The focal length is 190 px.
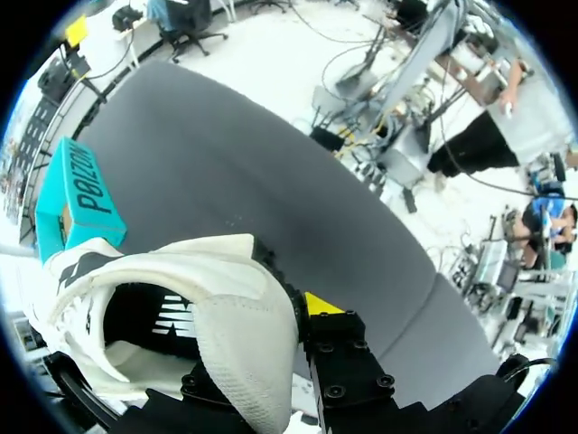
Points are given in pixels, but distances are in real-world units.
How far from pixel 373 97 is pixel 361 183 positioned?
85.9 cm

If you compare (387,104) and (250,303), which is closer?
(250,303)

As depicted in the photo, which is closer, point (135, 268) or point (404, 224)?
point (135, 268)

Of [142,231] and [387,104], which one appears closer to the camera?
[142,231]

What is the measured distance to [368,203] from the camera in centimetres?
33.1

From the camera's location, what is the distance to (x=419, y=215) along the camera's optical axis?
1.109 metres

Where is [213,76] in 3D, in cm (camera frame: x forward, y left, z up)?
(121.5, 67.9, 129.0)

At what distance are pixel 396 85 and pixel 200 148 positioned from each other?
0.854 metres

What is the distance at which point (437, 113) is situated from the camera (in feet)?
2.483

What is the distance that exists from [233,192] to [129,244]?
0.898ft

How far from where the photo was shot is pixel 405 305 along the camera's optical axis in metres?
0.308

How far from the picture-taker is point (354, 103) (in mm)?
856

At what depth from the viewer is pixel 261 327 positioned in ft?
0.236

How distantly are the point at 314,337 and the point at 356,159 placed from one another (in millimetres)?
1100

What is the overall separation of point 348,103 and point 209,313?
109.7 cm

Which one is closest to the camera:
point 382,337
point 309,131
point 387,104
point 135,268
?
point 135,268

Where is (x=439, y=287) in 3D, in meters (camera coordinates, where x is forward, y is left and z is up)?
(0.314, -0.334, -0.147)

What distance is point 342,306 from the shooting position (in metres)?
0.306

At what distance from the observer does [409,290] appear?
312 mm

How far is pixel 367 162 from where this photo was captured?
1.020 m

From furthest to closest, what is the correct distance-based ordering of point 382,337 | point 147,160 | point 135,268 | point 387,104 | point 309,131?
1. point 309,131
2. point 387,104
3. point 147,160
4. point 382,337
5. point 135,268

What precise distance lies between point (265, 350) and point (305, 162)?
31.8 centimetres

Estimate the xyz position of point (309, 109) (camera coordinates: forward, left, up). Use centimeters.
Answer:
(105.6, -11.9, 71.4)
